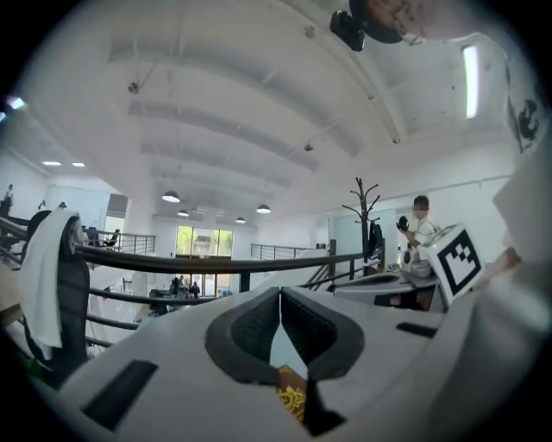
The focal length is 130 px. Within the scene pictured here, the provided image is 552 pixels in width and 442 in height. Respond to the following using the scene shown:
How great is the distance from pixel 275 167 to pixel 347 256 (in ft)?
11.95

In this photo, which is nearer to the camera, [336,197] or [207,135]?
[207,135]

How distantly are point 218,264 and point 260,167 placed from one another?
4.00m

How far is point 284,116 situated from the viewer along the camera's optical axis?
2364 mm

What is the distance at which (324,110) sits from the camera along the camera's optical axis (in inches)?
81.24

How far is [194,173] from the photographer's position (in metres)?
4.12

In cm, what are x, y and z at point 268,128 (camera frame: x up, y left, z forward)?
(222.9, 20.6, 271.1)

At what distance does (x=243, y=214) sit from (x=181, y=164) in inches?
153.47

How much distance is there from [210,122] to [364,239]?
372.3cm

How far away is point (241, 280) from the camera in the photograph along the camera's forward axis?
2.414ft

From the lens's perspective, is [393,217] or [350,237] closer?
[393,217]

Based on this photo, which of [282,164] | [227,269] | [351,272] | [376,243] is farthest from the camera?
[282,164]

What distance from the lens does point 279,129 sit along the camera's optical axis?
2.73 metres

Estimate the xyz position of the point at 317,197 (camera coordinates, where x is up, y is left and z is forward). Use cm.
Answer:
(80.4, -136.6, 421.5)

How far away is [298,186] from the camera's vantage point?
488.3 cm

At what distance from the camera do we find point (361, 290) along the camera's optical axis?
146 millimetres

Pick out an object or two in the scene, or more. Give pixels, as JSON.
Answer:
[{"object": "book", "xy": [292, 398]}]

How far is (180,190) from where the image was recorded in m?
4.91
